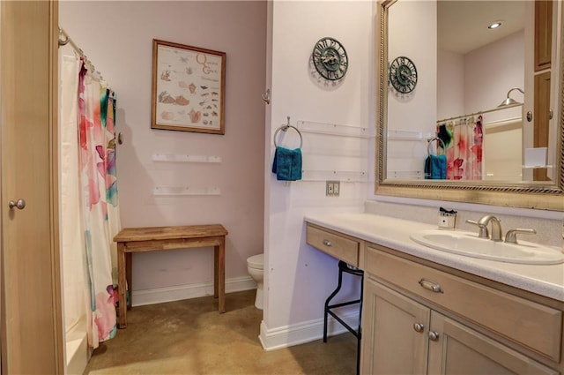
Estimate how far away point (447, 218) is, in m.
1.39
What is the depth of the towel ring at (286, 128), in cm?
176.4
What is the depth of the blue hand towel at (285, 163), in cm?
167.8
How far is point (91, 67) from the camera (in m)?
1.34
